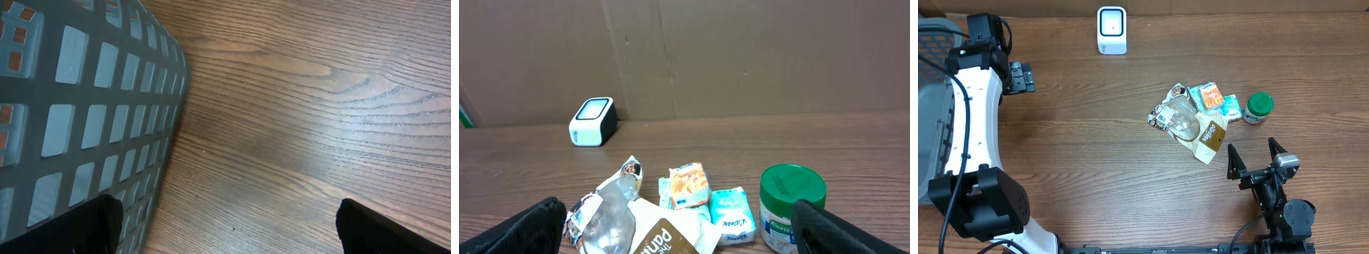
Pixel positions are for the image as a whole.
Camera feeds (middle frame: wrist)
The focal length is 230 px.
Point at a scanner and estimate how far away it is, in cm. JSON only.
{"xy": [593, 121], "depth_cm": 55.9}
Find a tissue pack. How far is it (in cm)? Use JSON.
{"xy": [733, 216], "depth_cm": 28.1}
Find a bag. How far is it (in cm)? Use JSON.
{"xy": [625, 222], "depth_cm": 26.5}
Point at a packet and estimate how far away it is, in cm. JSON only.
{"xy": [690, 185], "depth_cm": 30.6}
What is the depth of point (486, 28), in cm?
66.7
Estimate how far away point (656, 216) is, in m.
0.248
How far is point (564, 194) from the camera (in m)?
0.412
